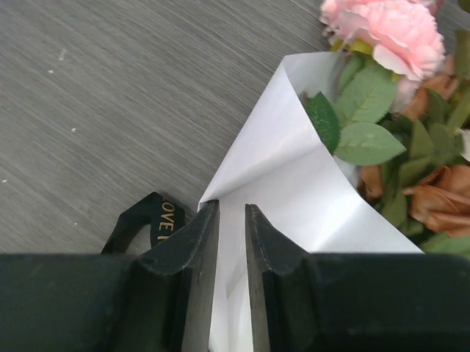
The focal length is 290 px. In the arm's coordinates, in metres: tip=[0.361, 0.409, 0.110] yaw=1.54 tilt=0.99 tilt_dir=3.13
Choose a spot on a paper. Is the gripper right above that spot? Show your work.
Paper: pixel (277, 168)
Where the gripper would land: (233, 210)
Offset right in the picture ≈ 0.029 m
Offset up in the picture ≈ 0.028 m
Picture right, in the arm's axes = (cos(yaw), sin(yaw)) = (cos(1.54), sin(1.54)) = (0.031, 1.000)
Picture up, in the arm's axes = (-sin(yaw), cos(yaw)) = (-1.000, 0.031)
Move = offset right × picture right + offset up × picture up = 0.029 × (0.031, 1.000) + 0.028 × (-1.000, 0.031) = (-0.027, 0.030) m
New position = tip + move = (0.361, 0.409) + (-0.027, 0.030) = (0.334, 0.439) m
Distance to move = √((-0.027)² + 0.030²) = 0.040 m
Lined up (within 0.02 m)? 0.040 ≥ 0.02, so no
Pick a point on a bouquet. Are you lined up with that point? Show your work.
Bouquet: pixel (393, 122)
Where the gripper would land: (233, 210)
Offset right in the picture ≈ 0.110 m
Offset up in the picture ≈ 0.060 m
Picture right, in the arm's axes = (cos(yaw), sin(yaw)) = (cos(1.54), sin(1.54)) = (0.031, 1.000)
Picture up, in the arm's axes = (-sin(yaw), cos(yaw)) = (-1.000, 0.031)
Move = offset right × picture right + offset up × picture up = 0.110 × (0.031, 1.000) + 0.060 × (-1.000, 0.031) = (-0.057, 0.112) m
New position = tip + move = (0.361, 0.409) + (-0.057, 0.112) = (0.304, 0.521) m
Distance to move = √((-0.057)² + 0.112²) = 0.126 m
Lined up (within 0.02 m)? 0.126 ≥ 0.02, so no
